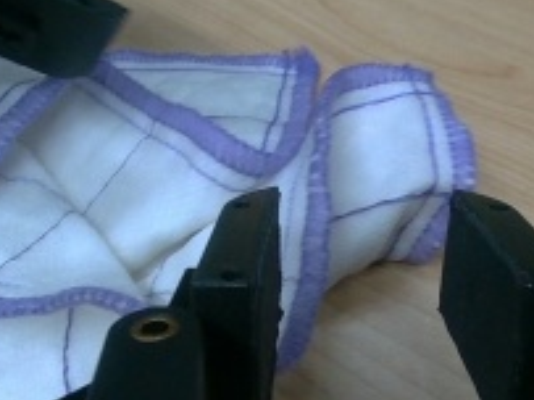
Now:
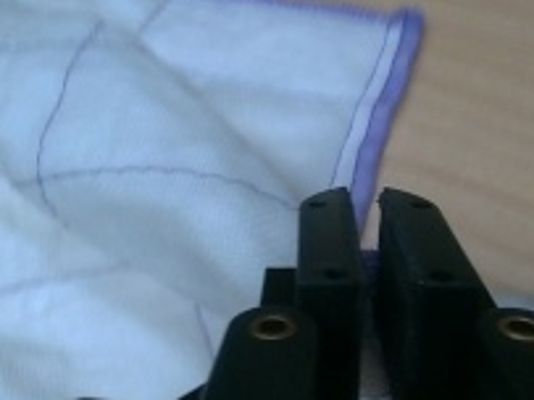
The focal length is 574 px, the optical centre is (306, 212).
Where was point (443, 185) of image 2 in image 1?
out of view
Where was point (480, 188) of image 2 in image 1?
out of view
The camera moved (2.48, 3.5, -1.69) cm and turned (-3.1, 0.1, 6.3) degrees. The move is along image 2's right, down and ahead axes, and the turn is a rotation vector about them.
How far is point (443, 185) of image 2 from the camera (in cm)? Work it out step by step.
Same point in image 1: out of view, so can't triangulate
Estimated depth ≈ 16.1 cm
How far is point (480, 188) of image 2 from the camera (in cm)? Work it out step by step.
Same point in image 1: out of view, so can't triangulate
Estimated depth ≈ 15.9 cm
